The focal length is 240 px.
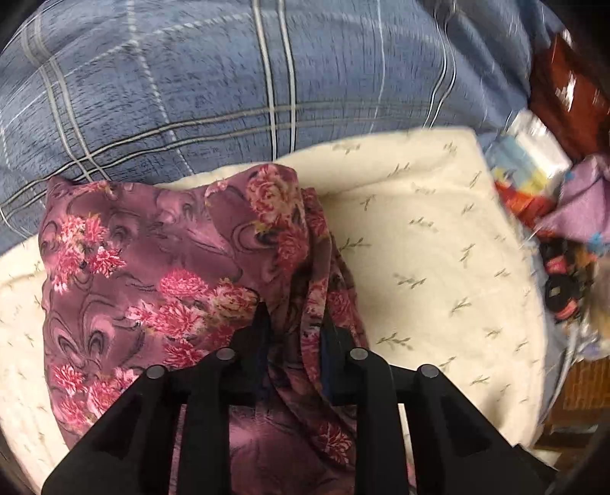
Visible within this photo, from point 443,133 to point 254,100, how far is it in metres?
0.238

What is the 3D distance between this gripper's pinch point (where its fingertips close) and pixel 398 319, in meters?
0.105

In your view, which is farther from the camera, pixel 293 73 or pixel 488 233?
pixel 488 233

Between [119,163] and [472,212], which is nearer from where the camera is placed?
[119,163]

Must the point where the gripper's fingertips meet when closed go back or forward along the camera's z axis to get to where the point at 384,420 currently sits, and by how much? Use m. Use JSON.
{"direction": "back", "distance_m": 0.081}

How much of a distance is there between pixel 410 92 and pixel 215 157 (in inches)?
8.53

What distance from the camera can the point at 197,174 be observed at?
0.693 ft

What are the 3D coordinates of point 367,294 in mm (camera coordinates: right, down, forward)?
(60, 37, 188)

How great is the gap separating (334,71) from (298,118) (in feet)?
0.186

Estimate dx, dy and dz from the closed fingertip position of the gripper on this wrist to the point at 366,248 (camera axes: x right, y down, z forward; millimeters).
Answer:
(63, -36, 72)

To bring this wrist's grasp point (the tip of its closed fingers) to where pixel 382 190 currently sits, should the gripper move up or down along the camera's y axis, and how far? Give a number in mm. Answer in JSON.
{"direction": "up", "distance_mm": 96}

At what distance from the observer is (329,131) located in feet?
0.698

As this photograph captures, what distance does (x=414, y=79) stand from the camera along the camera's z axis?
6.93 inches

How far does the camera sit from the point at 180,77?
0.422 ft

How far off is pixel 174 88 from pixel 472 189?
1.139ft

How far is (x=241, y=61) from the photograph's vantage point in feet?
0.441

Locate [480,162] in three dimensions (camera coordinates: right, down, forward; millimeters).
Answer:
(276, -131, 251)

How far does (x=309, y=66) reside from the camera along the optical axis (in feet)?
0.497

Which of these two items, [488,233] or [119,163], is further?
[488,233]

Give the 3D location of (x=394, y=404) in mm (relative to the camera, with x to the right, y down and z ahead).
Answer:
(30, 46, 55)

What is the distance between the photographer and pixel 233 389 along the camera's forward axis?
68mm

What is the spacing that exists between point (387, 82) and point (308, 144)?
0.351 feet

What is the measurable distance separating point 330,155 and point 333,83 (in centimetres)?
7.5

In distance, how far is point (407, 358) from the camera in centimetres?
17.1

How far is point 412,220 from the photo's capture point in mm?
217
